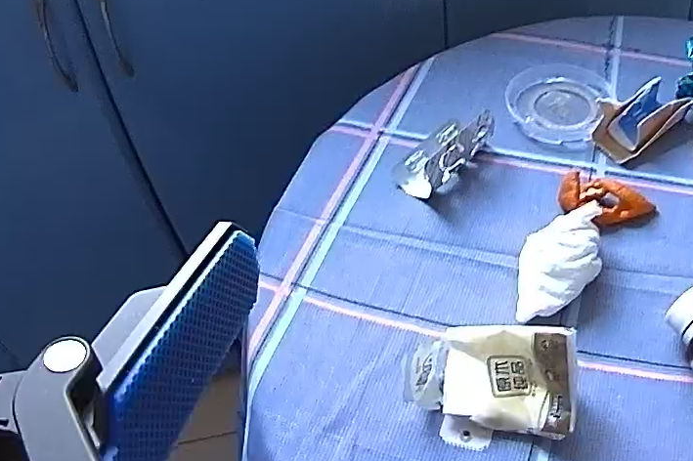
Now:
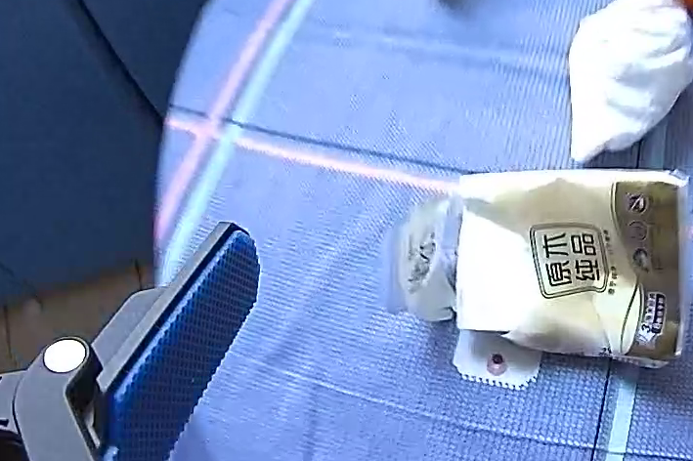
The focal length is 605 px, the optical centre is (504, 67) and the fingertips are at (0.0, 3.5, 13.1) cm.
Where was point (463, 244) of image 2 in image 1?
[448, 366]
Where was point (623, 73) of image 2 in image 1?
[550, 270]
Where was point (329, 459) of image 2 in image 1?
out of view
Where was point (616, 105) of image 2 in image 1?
[545, 290]
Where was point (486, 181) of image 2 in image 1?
[463, 330]
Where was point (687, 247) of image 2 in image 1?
[576, 370]
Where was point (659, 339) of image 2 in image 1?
[560, 421]
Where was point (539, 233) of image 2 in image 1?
[492, 361]
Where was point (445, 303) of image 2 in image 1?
[436, 399]
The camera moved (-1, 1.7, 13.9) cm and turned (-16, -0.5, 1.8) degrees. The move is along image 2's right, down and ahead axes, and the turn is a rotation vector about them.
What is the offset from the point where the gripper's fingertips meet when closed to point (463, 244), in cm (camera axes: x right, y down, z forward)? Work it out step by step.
Same point in image 1: (448, 366)
Lens distortion: too large to triangulate
Estimated depth ≈ 17.7 cm
Right of the camera = (x - centre x) · depth / focal length = (463 - 504) · 17.7 / 605 = -1.2 cm
Down from the camera = (y - centre y) · depth / focal length = (244 - 67) · 17.7 / 605 = 5.2 cm
From the fingertips = (right, down, depth) - fingertips = (-1.2, 5.2, 17.7) - (0.0, 3.5, 13.1) = (-1.2, 1.7, 4.6) cm
Between the fingers? no
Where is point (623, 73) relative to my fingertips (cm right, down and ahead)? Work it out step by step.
Same point in image 1: (550, 270)
Lens distortion: small
Without the rotation = (550, 270) rotated by (16, 0.5, -1.8) degrees = (556, 93)
Disparity in x = 556 - 623 = -67 px
Pixels from centre = 556 - 504 = 52 px
Depth = (focal length · move right - pixels from centre · move ahead) / disparity = (605 · (-1) - 52 · 13.9) / (-67) = (-605 - 722.8) / (-67) = -1327.8 / (-67) = 19.8 cm
Right of the camera = (x - centre x) · depth / focal length = (623 - 504) · 19.8 / 605 = 3.9 cm
Down from the camera = (y - centre y) · depth / focal length = (73 - 67) · 19.8 / 605 = 0.2 cm
From the fingertips = (right, down, depth) - fingertips = (3.9, 0.2, 19.8) - (0.0, 3.5, 13.1) = (3.9, -3.3, 6.7) cm
Between the fingers? no
